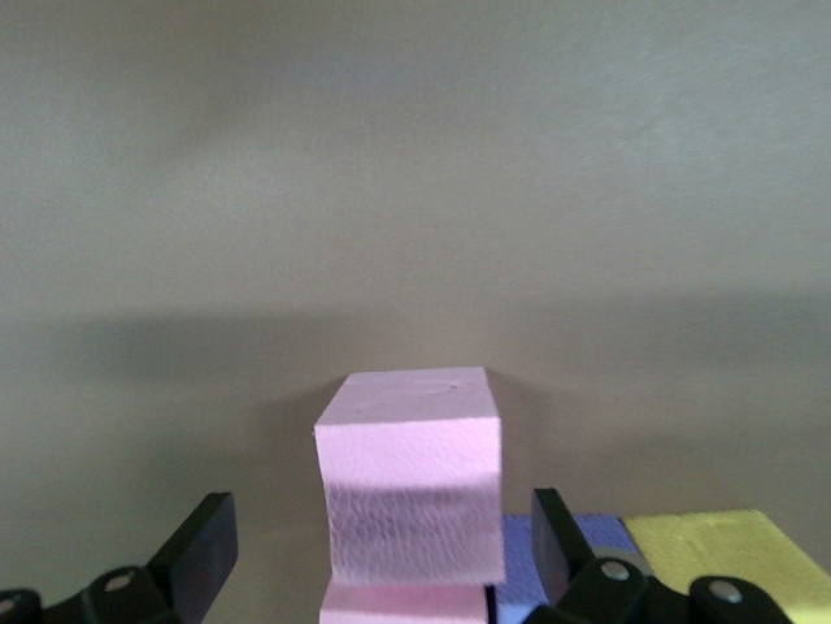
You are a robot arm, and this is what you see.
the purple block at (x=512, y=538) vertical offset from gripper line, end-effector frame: 4 cm down.
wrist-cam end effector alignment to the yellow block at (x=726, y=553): 13 cm right, 4 cm down.
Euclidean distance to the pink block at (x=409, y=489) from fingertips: 1 cm.
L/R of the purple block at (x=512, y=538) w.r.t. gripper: Right.
